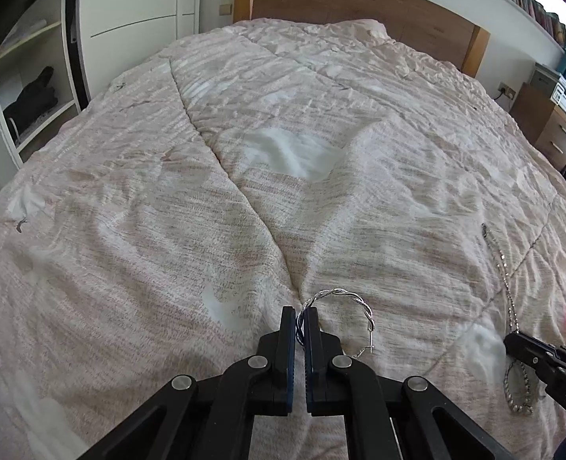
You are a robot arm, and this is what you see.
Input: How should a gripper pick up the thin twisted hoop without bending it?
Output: Pinch one side of the hoop gently and lift it slowly straight up.
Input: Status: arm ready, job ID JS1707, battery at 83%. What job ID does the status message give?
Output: The job ID is JS1707.
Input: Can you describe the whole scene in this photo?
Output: A bed with a wrinkled, pale beige cover fills most of the view, with a wooden headboard at the far end and shelves and furniture around it. A twisted silver hoop lies on the cover near the dark gripper fingers, and a silver chain-like strand lies to the right. Part of another dark device reaches in at the right edge.
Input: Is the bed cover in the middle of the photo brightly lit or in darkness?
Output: Brightly lit
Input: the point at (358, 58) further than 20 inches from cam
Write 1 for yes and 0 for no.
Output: 1
